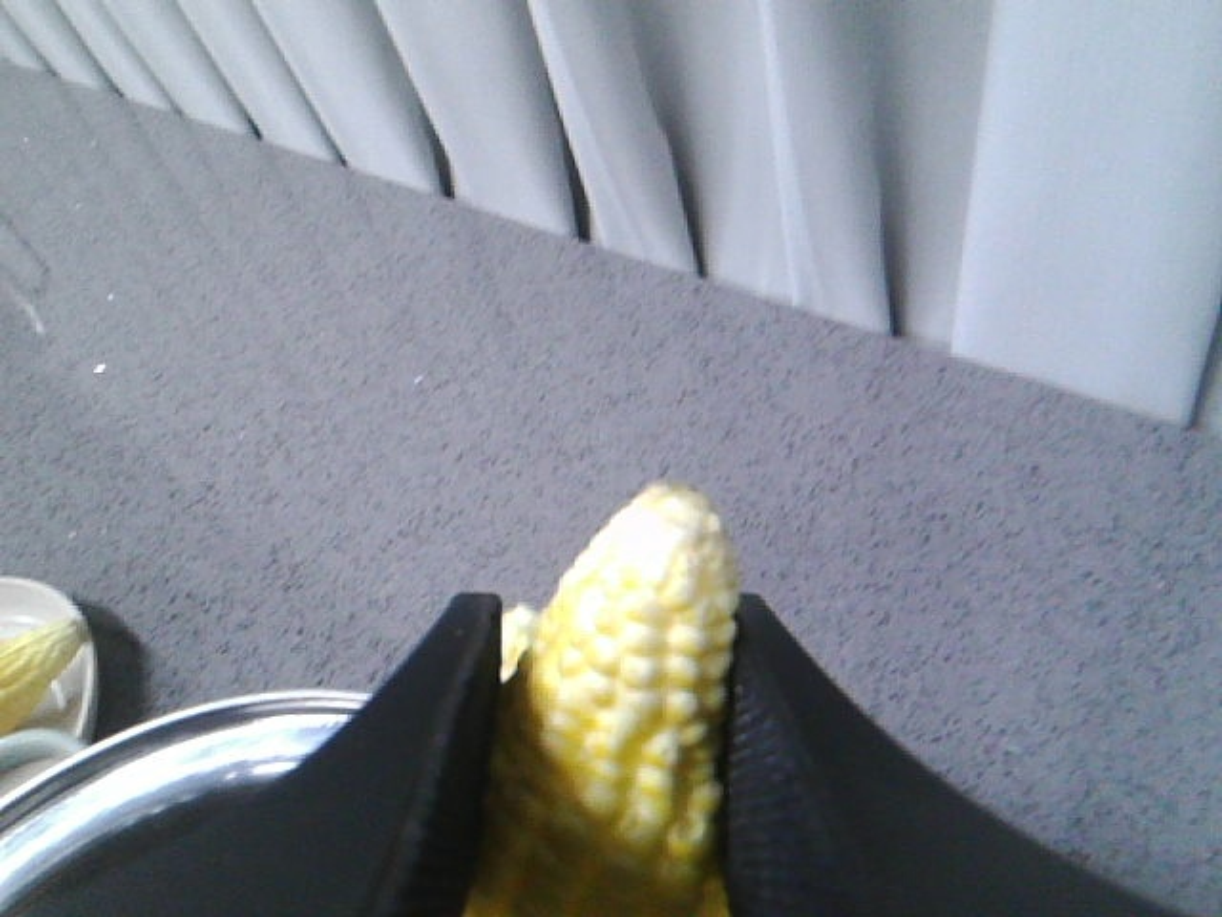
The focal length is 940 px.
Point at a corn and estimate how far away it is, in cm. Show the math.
Position in the image: (604, 793)
Edge pixels: (503, 697), (722, 705)
Apparent span = √((722 − 503)² + (705 − 697)²) = 219 px
Real span ≈ 2.4 cm
Depth = focal length × real span / apparent span = 940 × 2.4 / 219 = 10.3 cm
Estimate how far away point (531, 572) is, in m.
0.425
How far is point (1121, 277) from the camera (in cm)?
35.6
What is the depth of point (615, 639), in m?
0.100
